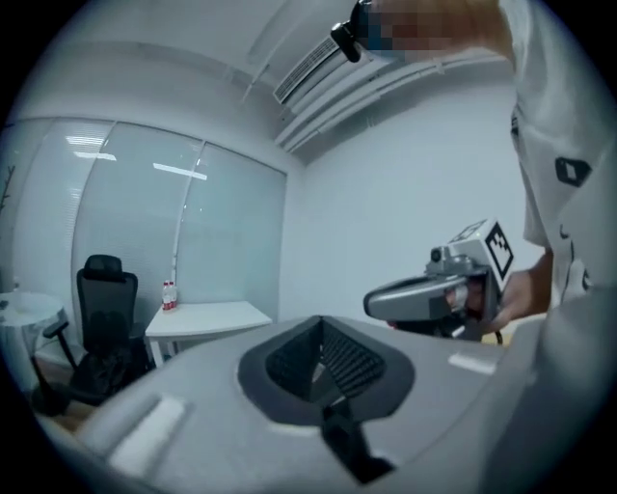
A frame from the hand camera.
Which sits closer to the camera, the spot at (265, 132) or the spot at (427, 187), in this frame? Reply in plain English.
Should be the spot at (427, 187).

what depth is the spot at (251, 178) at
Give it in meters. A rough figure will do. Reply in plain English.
Looks like 1.5 m.

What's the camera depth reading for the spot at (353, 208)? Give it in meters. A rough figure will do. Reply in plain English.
Maybe 1.3 m.

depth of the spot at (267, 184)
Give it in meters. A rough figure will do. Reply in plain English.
1.6 m, roughly.

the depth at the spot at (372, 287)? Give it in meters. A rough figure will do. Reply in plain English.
I'd say 1.1 m.

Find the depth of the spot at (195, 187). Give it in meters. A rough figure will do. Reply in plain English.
Close to 1.1 m.

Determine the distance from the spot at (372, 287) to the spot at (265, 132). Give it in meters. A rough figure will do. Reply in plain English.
2.2 m

